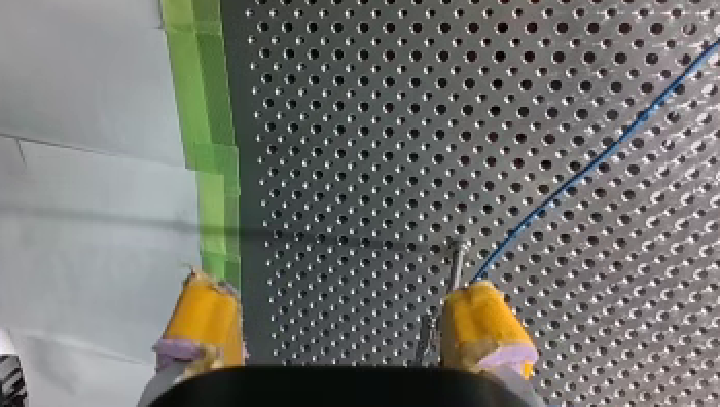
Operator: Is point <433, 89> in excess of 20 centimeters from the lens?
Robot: yes
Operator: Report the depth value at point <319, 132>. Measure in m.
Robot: 0.507 meters
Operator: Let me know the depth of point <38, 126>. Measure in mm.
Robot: 574 millimeters
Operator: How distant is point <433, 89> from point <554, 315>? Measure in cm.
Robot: 21.5 centimeters
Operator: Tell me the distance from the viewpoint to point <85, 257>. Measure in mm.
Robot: 628 millimeters
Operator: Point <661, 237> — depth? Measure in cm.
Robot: 47.9 centimeters
